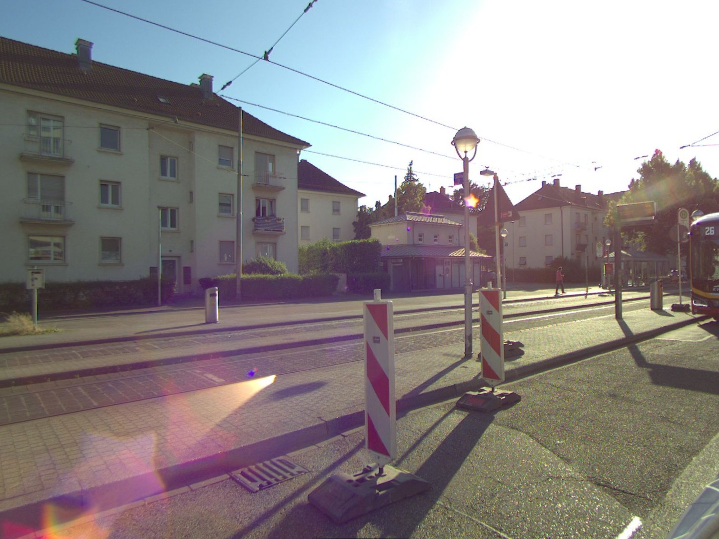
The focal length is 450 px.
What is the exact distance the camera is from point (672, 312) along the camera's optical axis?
1414 centimetres

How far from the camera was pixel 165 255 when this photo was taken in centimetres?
2622

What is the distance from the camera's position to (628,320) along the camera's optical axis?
12130 mm

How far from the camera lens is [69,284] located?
62.1 feet

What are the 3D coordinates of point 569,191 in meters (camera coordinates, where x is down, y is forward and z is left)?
(-11.23, 65.95, -31.11)

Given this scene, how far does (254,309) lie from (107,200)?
11426 millimetres

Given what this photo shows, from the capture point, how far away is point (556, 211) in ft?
202

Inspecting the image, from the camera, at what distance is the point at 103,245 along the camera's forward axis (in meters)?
23.7

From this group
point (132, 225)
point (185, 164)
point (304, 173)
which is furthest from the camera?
point (304, 173)

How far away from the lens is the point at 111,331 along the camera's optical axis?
11.6m

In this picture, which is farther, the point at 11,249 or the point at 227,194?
the point at 227,194

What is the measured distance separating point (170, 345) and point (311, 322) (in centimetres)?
486

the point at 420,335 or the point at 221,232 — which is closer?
the point at 420,335

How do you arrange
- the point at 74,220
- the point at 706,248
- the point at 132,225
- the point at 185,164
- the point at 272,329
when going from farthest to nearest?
the point at 185,164 → the point at 132,225 → the point at 74,220 → the point at 706,248 → the point at 272,329

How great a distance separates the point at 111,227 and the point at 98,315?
26.1ft

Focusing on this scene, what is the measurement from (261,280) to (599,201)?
208 ft

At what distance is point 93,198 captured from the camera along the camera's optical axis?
912 inches

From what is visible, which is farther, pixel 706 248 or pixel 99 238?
pixel 99 238

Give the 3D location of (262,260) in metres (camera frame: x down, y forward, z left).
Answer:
(-0.49, 26.37, 5.71)

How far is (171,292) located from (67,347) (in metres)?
12.5

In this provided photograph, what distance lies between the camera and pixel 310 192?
160ft

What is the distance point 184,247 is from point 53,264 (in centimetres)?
663

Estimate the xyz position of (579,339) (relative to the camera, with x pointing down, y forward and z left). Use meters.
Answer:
(1.33, 8.82, -4.36)
